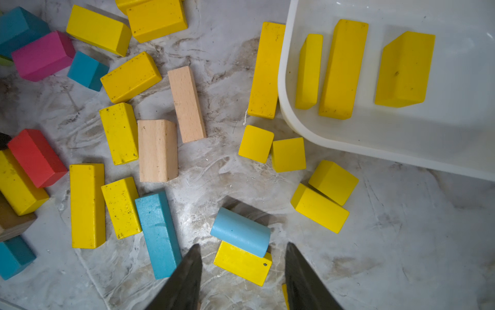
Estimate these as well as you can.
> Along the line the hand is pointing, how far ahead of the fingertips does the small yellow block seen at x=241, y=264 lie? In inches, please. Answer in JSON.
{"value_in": 2}
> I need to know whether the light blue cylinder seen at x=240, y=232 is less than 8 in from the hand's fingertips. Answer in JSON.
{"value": true}
